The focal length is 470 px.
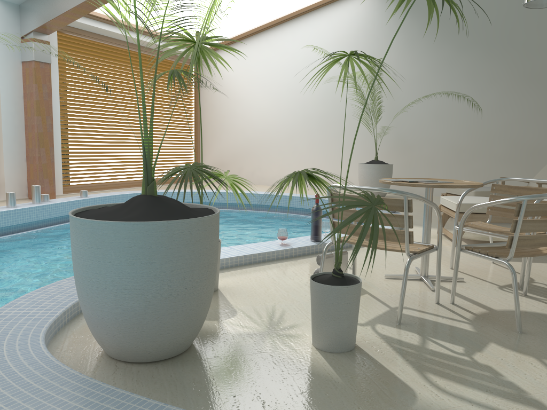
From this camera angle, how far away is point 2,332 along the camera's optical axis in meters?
2.16

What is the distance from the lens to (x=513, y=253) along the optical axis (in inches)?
100

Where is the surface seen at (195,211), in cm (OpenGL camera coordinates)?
(-37, -3, -224)

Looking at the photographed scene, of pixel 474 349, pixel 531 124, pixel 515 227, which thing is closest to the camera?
pixel 474 349

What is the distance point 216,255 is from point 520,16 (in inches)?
343

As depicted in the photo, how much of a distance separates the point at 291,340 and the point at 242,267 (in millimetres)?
1437

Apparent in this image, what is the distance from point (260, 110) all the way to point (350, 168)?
2.61 meters

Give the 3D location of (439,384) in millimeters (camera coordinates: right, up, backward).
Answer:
(674, -728, -1925)

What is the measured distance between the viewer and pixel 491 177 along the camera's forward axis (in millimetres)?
9020

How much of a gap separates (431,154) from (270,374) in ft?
27.4

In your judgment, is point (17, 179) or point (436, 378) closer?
point (436, 378)

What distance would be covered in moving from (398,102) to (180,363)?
8.64 m

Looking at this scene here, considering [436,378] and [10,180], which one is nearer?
[436,378]

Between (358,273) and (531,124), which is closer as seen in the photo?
(358,273)

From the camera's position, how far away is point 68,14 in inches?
276

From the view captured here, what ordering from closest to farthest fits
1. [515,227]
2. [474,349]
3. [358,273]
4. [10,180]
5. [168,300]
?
[168,300] → [474,349] → [515,227] → [358,273] → [10,180]

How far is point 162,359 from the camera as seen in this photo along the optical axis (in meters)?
2.07

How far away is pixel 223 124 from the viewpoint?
11741mm

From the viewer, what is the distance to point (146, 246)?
6.11 feet

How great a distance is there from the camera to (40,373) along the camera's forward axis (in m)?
1.78

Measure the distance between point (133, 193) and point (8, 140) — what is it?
2.07 m

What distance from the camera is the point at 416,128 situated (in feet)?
31.4

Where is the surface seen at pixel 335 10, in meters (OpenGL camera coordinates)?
(1.33, 4.15, -10.12)
